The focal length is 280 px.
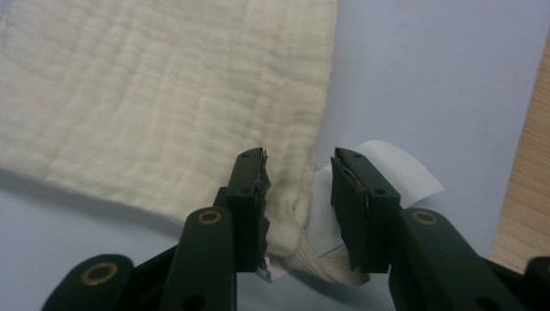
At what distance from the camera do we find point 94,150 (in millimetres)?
110

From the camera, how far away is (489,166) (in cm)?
11.7

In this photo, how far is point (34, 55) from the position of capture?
0.135 metres

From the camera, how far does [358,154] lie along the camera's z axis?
0.311 ft

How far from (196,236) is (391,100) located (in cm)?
10.7

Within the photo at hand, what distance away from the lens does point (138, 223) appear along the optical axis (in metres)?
0.099

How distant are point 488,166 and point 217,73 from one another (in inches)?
4.86

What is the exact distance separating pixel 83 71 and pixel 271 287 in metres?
0.128

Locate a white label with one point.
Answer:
(396, 171)

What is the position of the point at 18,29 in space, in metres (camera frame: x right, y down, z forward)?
(-0.128, -0.064, 0.140)

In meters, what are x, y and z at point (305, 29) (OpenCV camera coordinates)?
(0.015, -0.059, 0.131)

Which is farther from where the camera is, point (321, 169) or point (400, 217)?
point (321, 169)

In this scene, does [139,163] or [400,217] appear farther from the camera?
[139,163]

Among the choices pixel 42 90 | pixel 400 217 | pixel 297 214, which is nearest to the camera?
pixel 400 217

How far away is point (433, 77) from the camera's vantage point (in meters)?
0.134

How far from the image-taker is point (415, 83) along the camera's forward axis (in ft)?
0.434

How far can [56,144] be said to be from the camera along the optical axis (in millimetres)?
110

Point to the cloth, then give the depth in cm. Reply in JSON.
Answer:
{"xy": [161, 97], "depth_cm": 12.5}

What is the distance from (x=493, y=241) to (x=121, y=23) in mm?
198
